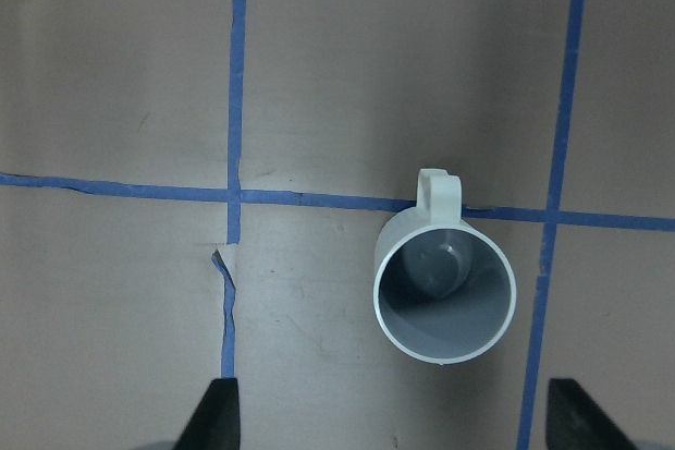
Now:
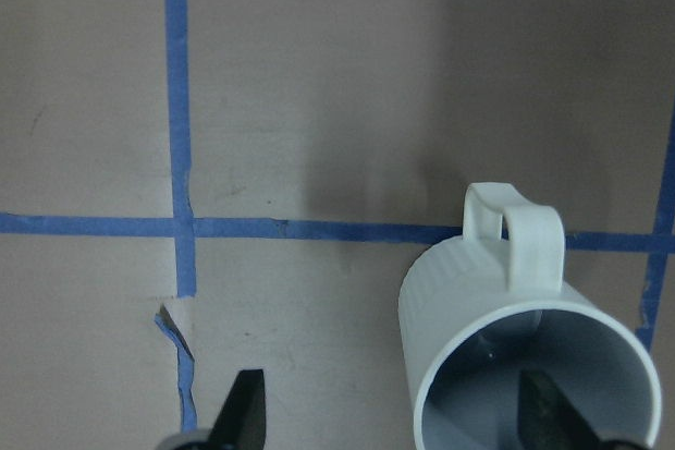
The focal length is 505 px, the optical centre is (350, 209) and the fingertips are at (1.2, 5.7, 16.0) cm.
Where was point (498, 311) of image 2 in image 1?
[420, 229]
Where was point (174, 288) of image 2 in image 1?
[225, 237]
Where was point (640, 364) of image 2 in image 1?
[504, 268]
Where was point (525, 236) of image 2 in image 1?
[438, 189]
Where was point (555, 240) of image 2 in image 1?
[456, 193]
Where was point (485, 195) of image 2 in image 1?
[424, 172]
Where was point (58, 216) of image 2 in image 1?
[152, 185]
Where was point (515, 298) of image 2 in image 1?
[431, 223]
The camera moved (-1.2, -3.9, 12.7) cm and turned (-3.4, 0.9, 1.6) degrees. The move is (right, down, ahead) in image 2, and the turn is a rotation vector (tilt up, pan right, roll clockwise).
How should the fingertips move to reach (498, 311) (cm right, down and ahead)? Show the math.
Match in image 1: (420, 229)
Lens distortion: small
Corrected for the turn = (420, 229) rotated by (3.4, -0.9, -1.6) degrees = (412, 197)
Disparity in y = 197 - 311 = -114 px
Pixels from centre = 197 - 209 = -12 px
Depth = (focal length * move down - pixels from centre * move ahead) / disparity = (505 * (-3.9) - (-12) * 12.7) / (-114) = (-1969.5 - (-152.4)) / (-114) = -1817.1 / (-114) = 15.9 cm
Right of the camera = (x - centre x) * depth / focal length = (498 - 350) * 15.9 / 505 = 4.7 cm
Down from the camera = (y - centre y) * depth / focal length = (311 - 209) * 15.9 / 505 = 3.2 cm
From the fingertips = (right, down, depth) - fingertips = (4.7, 3.2, 15.9) - (1.2, 5.7, 16.0) = (3.5, -2.5, -0.1) cm
Is that point where the fingertips would close? no
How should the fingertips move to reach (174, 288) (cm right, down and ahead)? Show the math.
Match in image 1: (225, 237)
Lens distortion: small
Corrected for the turn = (225, 237) rotated by (3.4, -0.9, -1.6) degrees = (217, 211)
Disparity in y = 211 - 288 = -77 px
Pixels from centre = 211 - 209 = 2 px
Depth = (focal length * move down - pixels from centre * move ahead) / disparity = (505 * (-3.9) - 2 * 12.7) / (-77) = (-1969.5 - 25.4) / (-77) = -1994.9 / (-77) = 25.9 cm
Right of the camera = (x - centre x) * depth / focal length = (174 - 350) * 25.9 / 505 = -9.0 cm
Down from the camera = (y - centre y) * depth / focal length = (288 - 209) * 25.9 / 505 = 4.1 cm
From the fingertips = (right, down, depth) - fingertips = (-9.0, 4.1, 25.9) - (1.2, 5.7, 16.0) = (-10.2, -1.6, 9.9) cm
Is that point where the fingertips would close? no
